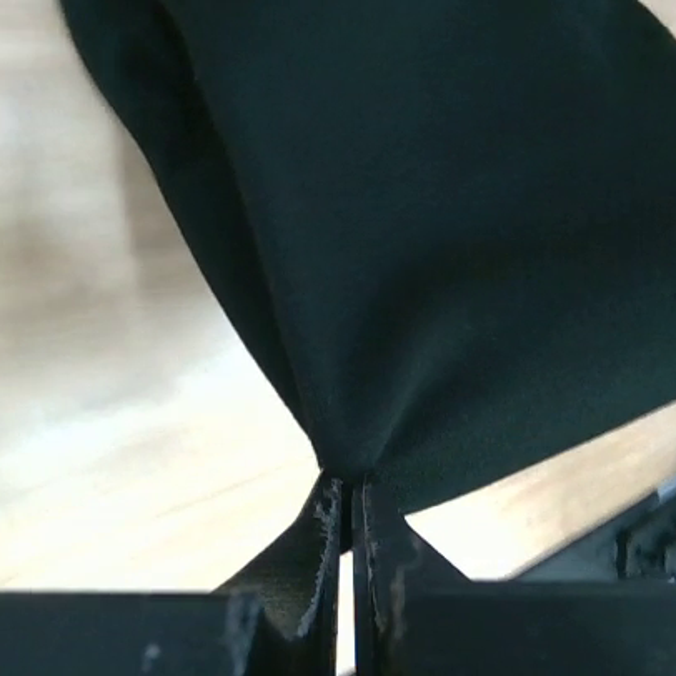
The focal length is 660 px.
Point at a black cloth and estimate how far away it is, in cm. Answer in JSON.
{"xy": [488, 228], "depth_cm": 18.6}
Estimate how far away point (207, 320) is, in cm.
22.8
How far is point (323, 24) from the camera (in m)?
0.203
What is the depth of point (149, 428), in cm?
22.8
